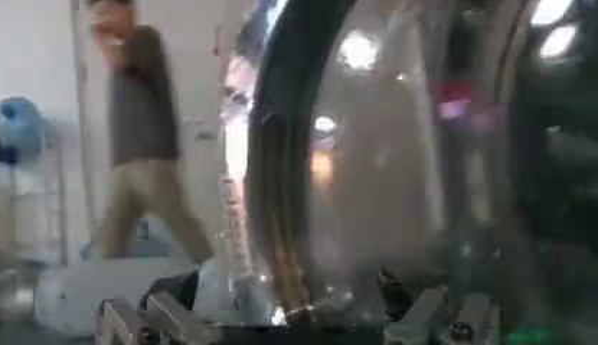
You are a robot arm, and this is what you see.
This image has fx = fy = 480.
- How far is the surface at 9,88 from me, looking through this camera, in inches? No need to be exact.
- 143 inches
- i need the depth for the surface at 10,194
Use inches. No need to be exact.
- 133 inches
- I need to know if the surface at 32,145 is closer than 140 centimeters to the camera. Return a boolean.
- false
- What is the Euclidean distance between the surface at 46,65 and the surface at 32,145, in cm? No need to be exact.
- 83 centimeters
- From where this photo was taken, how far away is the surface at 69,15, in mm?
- 3772 millimeters
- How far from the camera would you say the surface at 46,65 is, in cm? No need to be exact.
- 371 centimeters
